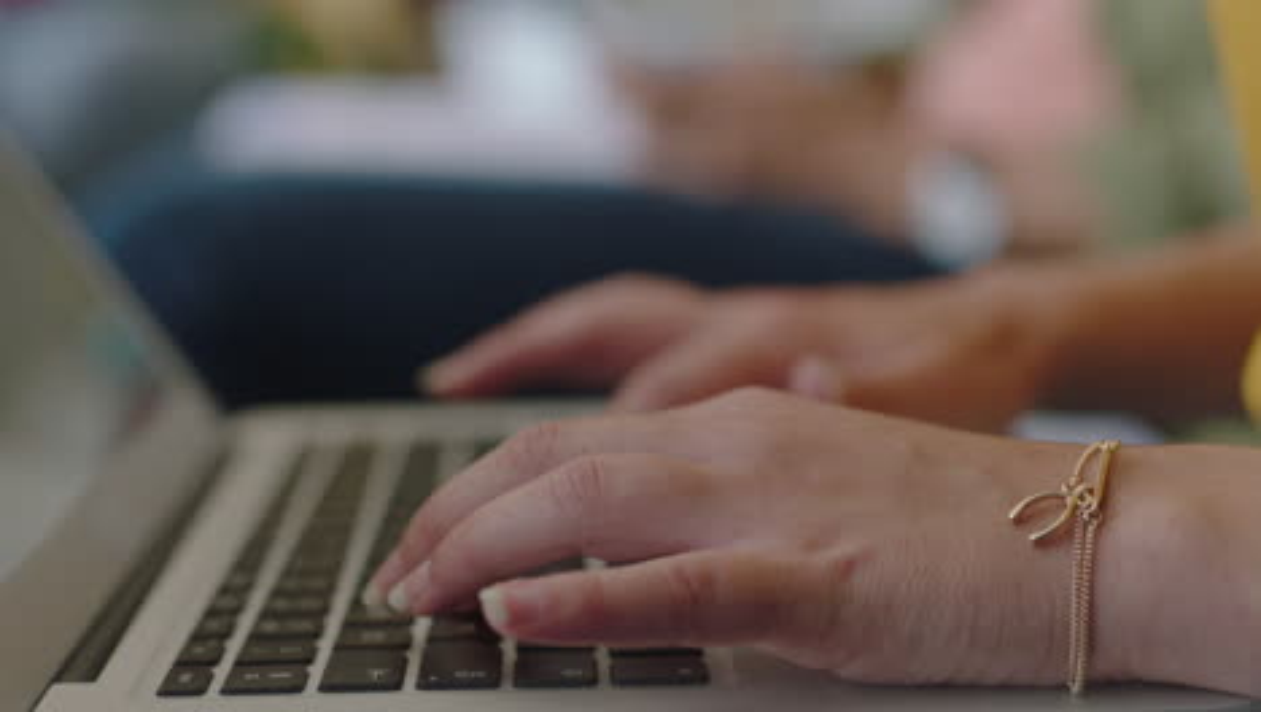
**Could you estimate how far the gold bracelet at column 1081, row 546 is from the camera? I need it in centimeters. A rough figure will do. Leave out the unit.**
34

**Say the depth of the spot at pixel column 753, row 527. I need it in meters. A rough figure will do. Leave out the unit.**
0.35

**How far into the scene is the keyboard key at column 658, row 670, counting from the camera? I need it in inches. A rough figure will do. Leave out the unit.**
14

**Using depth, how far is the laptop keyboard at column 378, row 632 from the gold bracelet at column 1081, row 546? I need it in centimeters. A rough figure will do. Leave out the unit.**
13

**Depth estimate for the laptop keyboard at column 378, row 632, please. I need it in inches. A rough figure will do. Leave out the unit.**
14

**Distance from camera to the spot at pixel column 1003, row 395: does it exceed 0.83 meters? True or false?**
false

